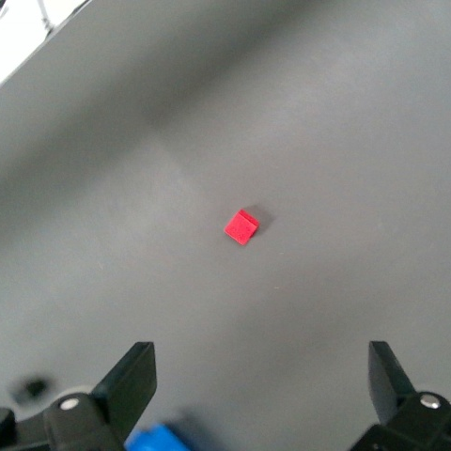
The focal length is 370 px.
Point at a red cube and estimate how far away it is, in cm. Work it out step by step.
Location: (241, 227)
Edge pixels: (233, 238), (250, 215)
Size in the image = √((250 - 233)² + (238 - 215)²) = 29 px
Physical size ≈ 4.5 cm
Distance from the camera = focal length × physical size / size in the image = 370 × 4.5 / 29 = 57.4 cm
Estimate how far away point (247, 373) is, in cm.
61.7
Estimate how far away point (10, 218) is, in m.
0.591
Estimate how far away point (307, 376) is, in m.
0.612
